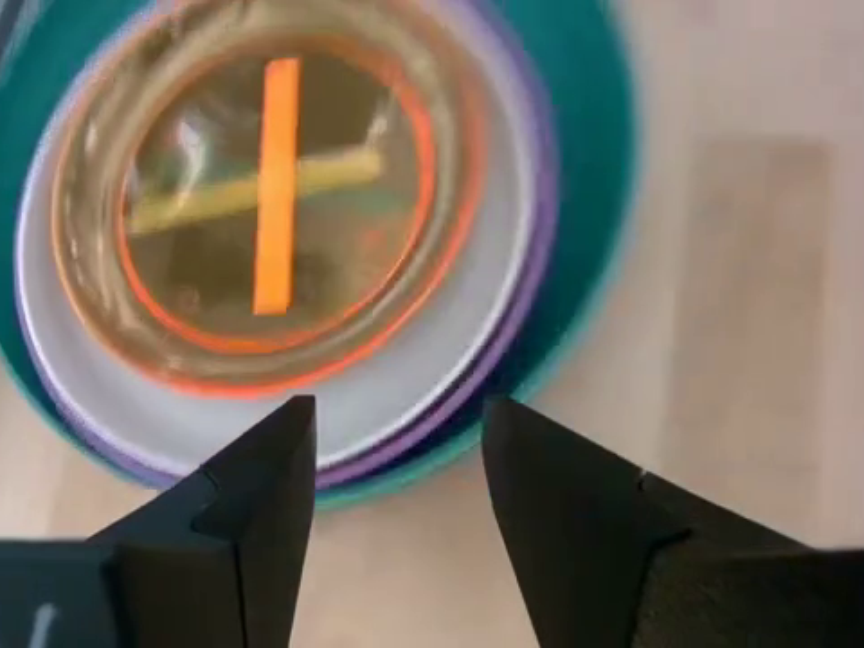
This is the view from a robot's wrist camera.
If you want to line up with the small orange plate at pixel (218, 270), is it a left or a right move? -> left
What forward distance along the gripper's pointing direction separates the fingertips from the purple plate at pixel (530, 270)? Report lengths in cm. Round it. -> Around 7 centimetres forward.
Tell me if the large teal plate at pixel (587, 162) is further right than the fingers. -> Yes.
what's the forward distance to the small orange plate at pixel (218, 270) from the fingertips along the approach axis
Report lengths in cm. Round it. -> 10 centimetres along the approach axis.
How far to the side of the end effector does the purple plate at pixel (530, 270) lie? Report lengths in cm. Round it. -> That's 4 centimetres right.
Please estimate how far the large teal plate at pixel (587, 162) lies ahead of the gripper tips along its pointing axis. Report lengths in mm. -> 101 millimetres from the fingertips.
